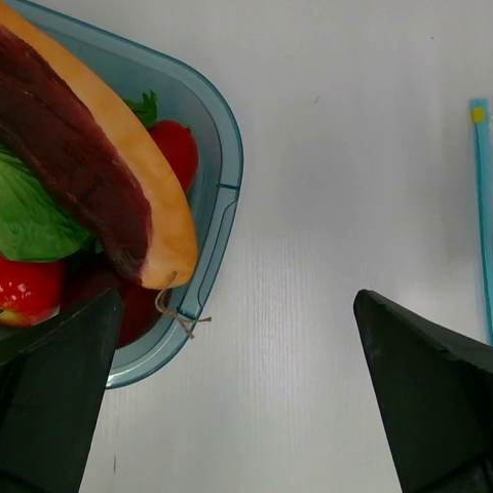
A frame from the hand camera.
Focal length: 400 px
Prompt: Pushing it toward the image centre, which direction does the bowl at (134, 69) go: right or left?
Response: right

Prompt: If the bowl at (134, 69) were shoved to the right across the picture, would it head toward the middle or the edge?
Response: the middle

